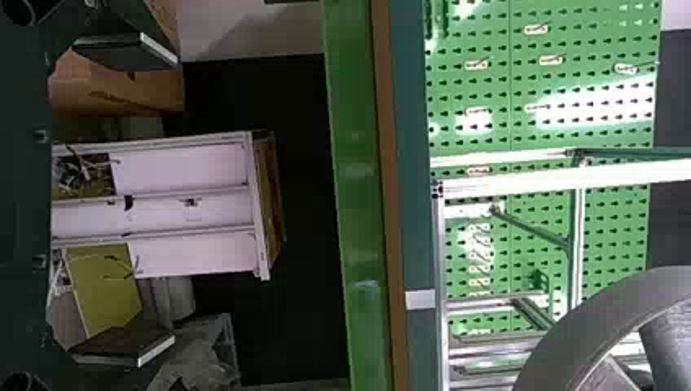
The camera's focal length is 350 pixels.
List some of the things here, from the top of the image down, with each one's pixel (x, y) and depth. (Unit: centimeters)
1. green pegboard: [502, 75]; 115.7 cm
2. cardboard box: [80, 85]; 69.0 cm
3. cardboard box: [264, 150]; 91.0 cm
4. aluminum frame: [664, 165]; 36.6 cm
5. white cabinet: [198, 204]; 84.0 cm
6. gray wheel: [572, 355]; 25.5 cm

